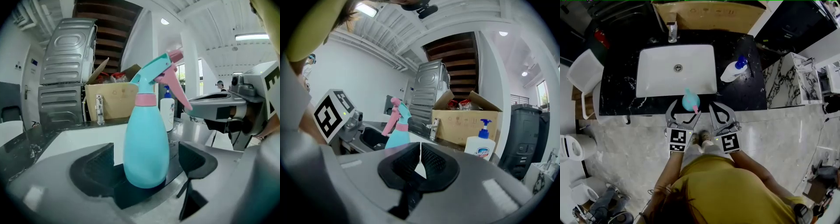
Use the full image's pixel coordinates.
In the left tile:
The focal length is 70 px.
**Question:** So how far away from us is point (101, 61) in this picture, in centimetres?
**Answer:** 153.0 centimetres

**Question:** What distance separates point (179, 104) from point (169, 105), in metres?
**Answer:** 1.316 metres

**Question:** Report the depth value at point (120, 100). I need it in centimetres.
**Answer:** 50.6 centimetres

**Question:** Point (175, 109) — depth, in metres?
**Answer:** 1.314 metres

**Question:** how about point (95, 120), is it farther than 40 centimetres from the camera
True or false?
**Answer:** true

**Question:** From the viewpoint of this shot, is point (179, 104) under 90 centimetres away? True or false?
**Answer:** false

